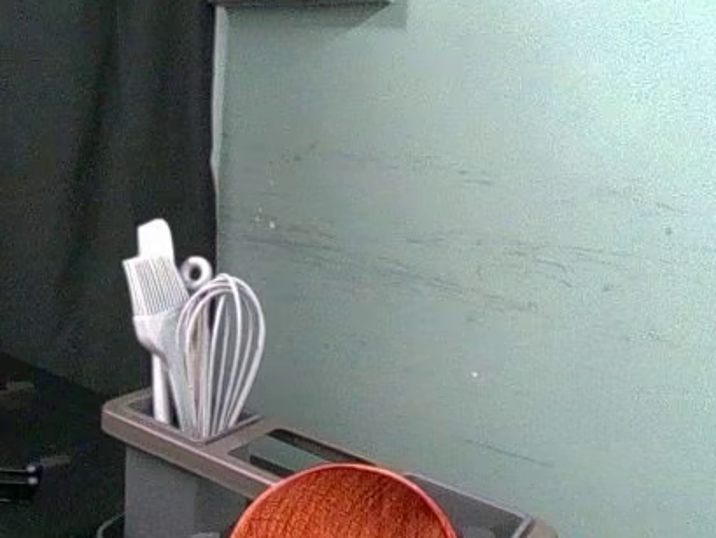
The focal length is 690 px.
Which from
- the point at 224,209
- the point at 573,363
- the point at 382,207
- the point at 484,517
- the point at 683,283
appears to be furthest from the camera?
the point at 224,209

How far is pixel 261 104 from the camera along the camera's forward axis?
3.155ft

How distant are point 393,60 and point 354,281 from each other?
0.932ft

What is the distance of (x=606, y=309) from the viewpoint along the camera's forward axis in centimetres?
79.3

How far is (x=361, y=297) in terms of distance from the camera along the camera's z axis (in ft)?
3.055

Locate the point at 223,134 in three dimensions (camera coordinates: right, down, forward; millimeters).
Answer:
(-196, -195, 997)

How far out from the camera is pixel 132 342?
1007 mm

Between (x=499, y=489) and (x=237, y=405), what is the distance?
60.4cm

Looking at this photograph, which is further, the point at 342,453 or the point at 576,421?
the point at 576,421

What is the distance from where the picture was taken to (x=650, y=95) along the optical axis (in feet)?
2.449

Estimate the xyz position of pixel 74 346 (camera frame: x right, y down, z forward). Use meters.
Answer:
(-0.402, 0.109, 0.941)

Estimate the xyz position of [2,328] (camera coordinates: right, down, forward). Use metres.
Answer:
(-0.471, 0.078, 0.870)

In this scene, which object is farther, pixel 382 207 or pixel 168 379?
pixel 382 207

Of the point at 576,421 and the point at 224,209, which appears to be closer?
the point at 576,421

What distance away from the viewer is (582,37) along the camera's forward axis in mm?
767

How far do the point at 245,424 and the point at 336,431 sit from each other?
0.629m

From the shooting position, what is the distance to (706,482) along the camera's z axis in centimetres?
76.8

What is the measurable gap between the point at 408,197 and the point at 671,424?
39.6cm

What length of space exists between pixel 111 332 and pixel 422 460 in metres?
0.482

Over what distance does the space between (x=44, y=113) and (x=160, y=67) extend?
0.549 feet

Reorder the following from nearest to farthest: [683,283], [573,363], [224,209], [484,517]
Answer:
[484,517] < [683,283] < [573,363] < [224,209]

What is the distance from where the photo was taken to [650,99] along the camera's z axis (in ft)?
2.450

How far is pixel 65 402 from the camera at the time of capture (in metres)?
0.748
